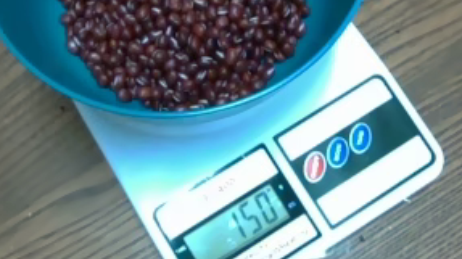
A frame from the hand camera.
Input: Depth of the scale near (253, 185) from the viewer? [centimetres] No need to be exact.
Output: 27 cm.
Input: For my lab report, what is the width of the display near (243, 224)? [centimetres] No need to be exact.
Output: 2 cm.
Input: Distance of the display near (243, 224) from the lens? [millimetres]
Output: 264 mm.
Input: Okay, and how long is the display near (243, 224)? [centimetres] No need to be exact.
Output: 5 cm.
